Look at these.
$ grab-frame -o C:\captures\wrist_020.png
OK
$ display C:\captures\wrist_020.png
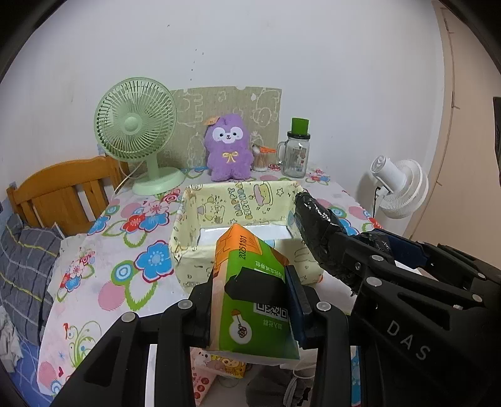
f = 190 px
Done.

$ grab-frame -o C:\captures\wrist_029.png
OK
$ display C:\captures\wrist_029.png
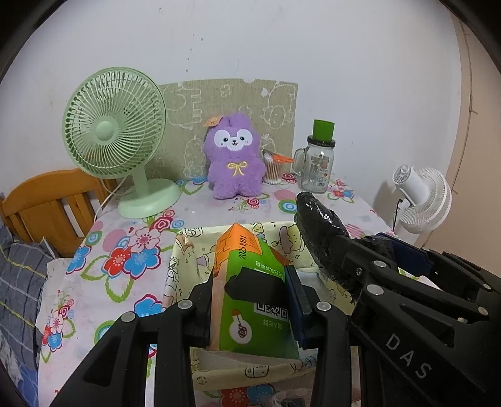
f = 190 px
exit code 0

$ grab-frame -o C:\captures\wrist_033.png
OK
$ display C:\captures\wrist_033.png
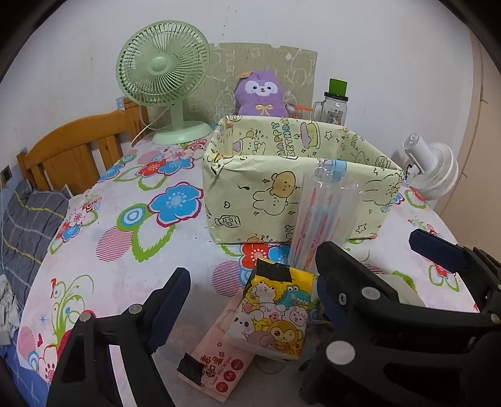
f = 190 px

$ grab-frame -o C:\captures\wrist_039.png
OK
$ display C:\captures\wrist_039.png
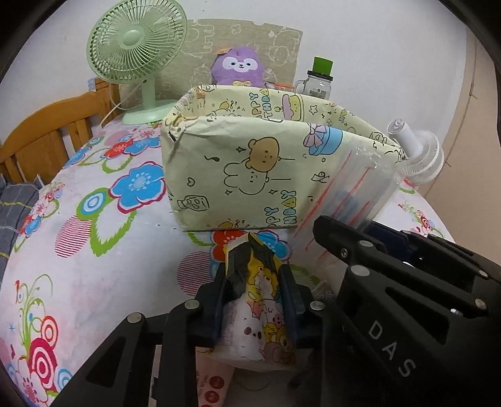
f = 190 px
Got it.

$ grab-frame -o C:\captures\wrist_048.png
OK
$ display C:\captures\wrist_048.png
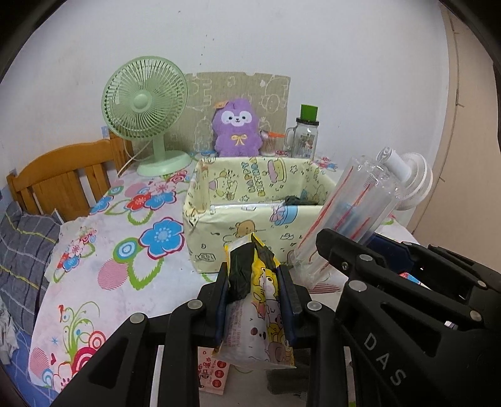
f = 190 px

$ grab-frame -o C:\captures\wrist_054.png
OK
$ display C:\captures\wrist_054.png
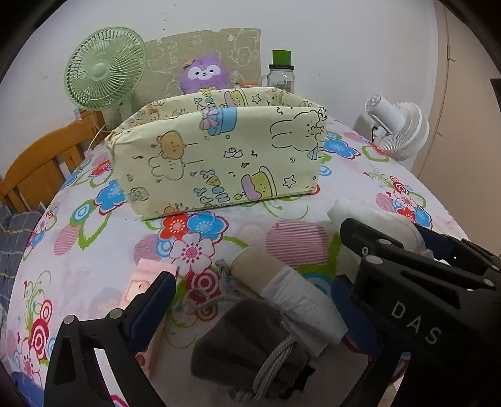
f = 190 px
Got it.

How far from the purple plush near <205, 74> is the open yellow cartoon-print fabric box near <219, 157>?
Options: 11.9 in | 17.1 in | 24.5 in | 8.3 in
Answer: 17.1 in
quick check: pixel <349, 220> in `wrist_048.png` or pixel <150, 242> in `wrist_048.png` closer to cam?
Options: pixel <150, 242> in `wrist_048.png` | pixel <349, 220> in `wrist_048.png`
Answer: pixel <349, 220> in `wrist_048.png`
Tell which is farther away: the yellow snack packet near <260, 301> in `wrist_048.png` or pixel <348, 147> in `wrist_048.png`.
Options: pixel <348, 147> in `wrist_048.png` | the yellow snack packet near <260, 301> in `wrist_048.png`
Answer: pixel <348, 147> in `wrist_048.png`
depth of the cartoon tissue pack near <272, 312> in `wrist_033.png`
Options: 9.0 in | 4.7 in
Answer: 4.7 in
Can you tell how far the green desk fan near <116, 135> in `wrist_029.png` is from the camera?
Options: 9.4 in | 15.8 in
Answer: 9.4 in
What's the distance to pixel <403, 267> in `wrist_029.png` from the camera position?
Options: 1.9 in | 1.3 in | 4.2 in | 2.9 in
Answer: 4.2 in
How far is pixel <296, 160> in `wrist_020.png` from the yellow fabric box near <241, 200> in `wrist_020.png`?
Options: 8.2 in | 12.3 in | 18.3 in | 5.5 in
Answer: 12.3 in
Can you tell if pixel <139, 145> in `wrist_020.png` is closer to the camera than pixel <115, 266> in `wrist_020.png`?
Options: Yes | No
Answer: No
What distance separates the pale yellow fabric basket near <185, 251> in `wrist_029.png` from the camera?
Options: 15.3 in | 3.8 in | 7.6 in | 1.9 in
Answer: 7.6 in
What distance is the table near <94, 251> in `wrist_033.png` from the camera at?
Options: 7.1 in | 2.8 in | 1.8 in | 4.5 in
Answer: 7.1 in
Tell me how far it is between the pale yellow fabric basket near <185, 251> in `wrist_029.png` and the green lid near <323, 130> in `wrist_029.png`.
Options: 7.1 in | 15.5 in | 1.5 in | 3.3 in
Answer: 15.5 in
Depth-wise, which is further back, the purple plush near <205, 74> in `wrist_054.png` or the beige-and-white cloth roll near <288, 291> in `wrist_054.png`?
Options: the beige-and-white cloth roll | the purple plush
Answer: the purple plush
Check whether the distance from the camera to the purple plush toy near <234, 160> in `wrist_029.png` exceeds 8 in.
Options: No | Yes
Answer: Yes
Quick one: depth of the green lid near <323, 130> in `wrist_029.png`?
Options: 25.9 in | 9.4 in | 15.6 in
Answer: 15.6 in
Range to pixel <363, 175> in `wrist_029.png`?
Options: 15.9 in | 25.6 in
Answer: 25.6 in
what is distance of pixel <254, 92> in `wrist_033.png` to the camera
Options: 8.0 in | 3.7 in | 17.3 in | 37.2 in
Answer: 17.3 in
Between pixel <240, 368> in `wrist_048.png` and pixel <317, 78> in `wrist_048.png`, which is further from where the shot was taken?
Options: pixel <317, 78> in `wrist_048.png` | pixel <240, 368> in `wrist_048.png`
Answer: pixel <317, 78> in `wrist_048.png`
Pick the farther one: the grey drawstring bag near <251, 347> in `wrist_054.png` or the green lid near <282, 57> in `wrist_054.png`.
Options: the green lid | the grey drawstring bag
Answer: the green lid
